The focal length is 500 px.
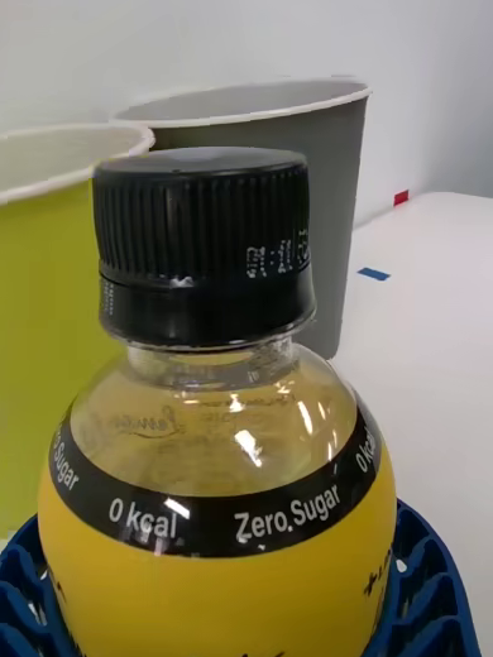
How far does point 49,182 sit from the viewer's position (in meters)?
0.210

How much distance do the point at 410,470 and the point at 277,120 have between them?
25.1cm

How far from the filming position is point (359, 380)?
0.439 metres

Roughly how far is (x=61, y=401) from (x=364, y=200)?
1.937 feet

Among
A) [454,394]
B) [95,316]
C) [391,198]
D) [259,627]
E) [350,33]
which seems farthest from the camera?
[391,198]

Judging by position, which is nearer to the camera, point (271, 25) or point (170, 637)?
point (170, 637)

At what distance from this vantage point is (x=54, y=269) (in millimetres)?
225

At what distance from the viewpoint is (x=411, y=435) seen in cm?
37.9

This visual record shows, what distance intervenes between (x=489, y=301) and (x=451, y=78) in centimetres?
42.4

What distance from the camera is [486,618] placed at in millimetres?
263

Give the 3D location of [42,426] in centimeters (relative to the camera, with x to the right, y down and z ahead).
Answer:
(-11.1, 5.3, 26.6)

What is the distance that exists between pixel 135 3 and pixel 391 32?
0.374 meters

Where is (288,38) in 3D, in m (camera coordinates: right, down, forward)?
(0.045, -0.309, 0.523)

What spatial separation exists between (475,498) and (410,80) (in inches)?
23.30

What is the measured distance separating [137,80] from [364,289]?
328 millimetres

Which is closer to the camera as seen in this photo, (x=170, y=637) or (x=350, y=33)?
(x=170, y=637)

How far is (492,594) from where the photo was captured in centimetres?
27.3

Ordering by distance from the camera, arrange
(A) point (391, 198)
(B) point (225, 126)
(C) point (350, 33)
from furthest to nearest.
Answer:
(A) point (391, 198), (C) point (350, 33), (B) point (225, 126)

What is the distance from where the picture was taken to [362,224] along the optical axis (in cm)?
75.0

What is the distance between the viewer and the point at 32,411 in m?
0.258

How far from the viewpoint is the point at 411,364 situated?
0.452 m

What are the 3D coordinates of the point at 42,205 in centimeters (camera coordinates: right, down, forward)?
(-8.8, -5.3, 20.9)

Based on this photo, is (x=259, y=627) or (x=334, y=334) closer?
(x=259, y=627)
